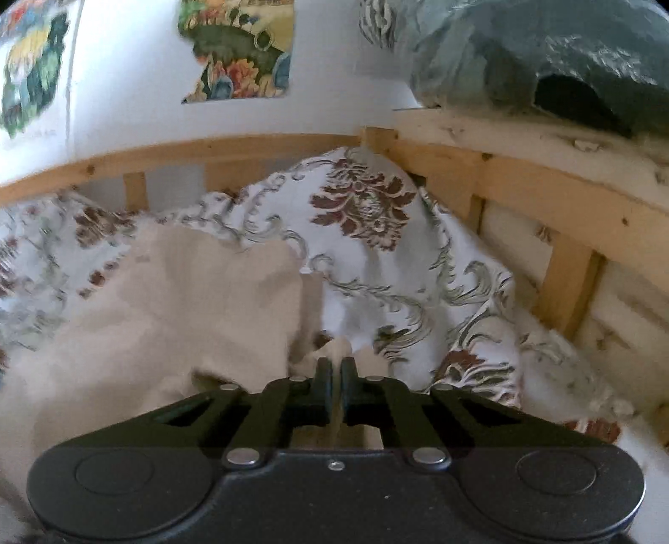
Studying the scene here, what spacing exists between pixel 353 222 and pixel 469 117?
0.233 meters

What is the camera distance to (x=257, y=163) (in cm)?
61.1

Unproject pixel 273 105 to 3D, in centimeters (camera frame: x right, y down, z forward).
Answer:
(-13.4, -37.0, 62.4)

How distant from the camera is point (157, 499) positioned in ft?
0.127

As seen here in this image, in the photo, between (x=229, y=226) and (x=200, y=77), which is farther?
(x=200, y=77)

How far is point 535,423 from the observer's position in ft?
0.199

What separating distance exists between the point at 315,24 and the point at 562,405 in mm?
791

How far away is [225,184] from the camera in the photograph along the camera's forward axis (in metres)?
0.613

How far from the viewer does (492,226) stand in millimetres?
366

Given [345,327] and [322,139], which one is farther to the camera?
[322,139]

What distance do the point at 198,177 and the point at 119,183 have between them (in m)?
0.190

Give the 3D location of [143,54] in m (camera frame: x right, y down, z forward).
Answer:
(-0.433, -0.503, 0.494)

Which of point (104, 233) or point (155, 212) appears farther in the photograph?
point (155, 212)

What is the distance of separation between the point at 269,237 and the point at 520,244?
1.043ft

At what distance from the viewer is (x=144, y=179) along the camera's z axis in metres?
0.569

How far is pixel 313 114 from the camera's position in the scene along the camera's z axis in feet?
2.137

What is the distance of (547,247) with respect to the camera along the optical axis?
276 millimetres
